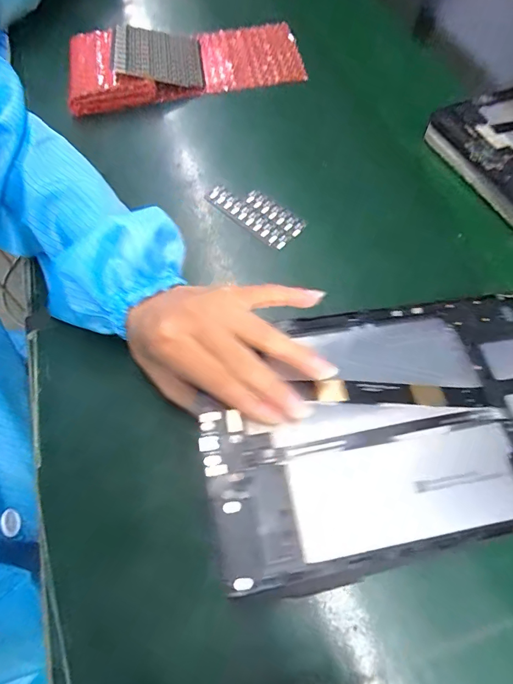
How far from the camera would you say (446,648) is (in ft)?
0.756

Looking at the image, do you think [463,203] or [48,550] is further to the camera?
[463,203]

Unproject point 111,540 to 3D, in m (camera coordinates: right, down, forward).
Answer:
(-0.098, 0.134, 0.275)

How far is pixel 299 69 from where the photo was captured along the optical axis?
18.31 inches

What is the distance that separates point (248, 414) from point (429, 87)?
499 millimetres

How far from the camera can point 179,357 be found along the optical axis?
0.770 ft

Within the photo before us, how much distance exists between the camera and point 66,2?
0.584 m

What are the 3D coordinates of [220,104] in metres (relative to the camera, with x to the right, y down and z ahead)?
(-0.064, -0.426, 0.727)

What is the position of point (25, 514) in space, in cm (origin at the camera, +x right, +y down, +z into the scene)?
(-18.1, 13.5, 31.8)

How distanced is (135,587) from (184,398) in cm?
12.6

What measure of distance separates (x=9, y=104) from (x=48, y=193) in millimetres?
77

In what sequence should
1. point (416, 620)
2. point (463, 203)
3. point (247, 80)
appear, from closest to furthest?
point (416, 620) < point (463, 203) < point (247, 80)

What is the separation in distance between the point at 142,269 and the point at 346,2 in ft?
1.848

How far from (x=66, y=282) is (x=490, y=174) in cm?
36.9

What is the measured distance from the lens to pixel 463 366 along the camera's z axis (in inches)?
10.51

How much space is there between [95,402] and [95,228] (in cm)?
13.1

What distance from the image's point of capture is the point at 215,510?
22.2cm

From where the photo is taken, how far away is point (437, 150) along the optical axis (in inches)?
15.98

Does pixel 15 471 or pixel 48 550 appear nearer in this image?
pixel 48 550

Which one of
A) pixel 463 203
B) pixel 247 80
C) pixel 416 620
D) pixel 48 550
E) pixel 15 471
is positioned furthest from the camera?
pixel 247 80

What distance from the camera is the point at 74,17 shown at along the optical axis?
0.588 m

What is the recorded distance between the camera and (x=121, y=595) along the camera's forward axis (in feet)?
0.864

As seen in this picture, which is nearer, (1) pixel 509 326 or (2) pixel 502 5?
(1) pixel 509 326
